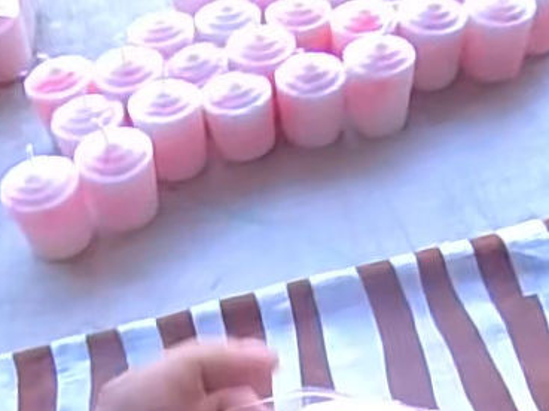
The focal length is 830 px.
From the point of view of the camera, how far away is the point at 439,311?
0.353 meters

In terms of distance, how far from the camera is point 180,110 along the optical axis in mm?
411

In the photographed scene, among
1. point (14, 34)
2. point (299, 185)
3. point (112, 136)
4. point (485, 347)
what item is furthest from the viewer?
point (14, 34)

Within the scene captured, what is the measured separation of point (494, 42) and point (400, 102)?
2.48 inches

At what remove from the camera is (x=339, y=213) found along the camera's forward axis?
40.9 centimetres

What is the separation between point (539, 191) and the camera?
0.407m

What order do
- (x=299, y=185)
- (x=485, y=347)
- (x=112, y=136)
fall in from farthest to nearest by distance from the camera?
(x=299, y=185) > (x=112, y=136) > (x=485, y=347)

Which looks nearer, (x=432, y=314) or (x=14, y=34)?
(x=432, y=314)

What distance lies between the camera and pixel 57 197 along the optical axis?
14.88 inches

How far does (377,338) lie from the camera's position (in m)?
0.349

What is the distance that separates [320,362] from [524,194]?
0.460 feet

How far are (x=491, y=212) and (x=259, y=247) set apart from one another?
4.44 inches

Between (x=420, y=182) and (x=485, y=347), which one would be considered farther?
(x=420, y=182)

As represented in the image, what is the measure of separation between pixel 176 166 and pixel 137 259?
0.171 feet

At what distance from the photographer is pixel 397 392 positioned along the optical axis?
1.093 ft

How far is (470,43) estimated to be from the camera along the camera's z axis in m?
0.454

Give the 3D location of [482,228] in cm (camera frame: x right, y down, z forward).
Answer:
(9.8, 1.1, 39.2)

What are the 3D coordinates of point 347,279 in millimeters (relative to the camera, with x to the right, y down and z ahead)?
(32, 32, 360)

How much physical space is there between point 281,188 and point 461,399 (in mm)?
151

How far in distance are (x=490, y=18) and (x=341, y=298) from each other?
18.6cm

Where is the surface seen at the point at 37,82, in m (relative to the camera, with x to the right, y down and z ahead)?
(-0.120, -0.062, 0.429)

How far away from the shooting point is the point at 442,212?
0.402 m

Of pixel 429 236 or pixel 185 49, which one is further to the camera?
pixel 185 49
